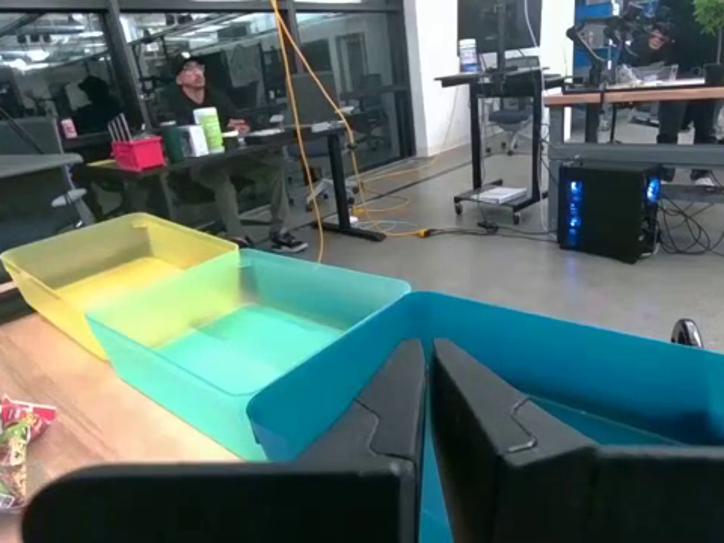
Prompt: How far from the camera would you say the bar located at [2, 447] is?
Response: Approximately 0.38 meters

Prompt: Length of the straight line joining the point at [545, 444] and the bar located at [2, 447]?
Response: Approximately 0.46 meters

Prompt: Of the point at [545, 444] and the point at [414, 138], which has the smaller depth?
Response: The point at [545, 444]

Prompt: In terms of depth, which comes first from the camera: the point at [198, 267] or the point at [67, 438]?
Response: The point at [67, 438]

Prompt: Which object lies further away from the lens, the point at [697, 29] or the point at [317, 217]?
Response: The point at [317, 217]

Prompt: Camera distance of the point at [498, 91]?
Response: Approximately 3.28 meters

